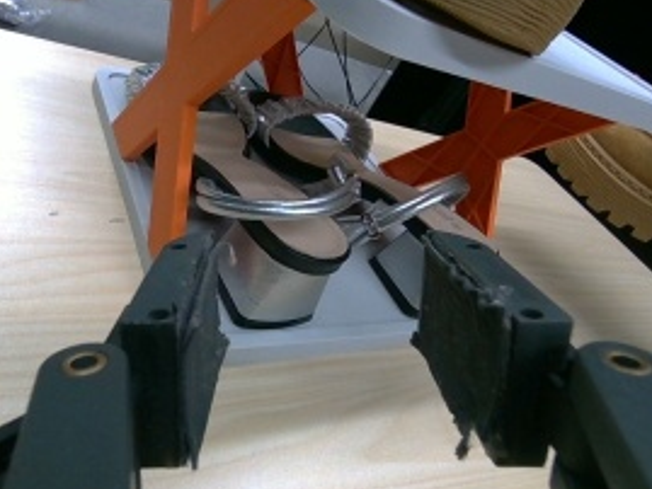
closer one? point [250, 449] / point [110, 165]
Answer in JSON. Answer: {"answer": "point [250, 449]"}
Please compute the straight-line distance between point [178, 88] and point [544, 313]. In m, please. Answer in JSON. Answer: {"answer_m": 0.211}
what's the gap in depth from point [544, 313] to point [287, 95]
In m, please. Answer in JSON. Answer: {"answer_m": 0.380}
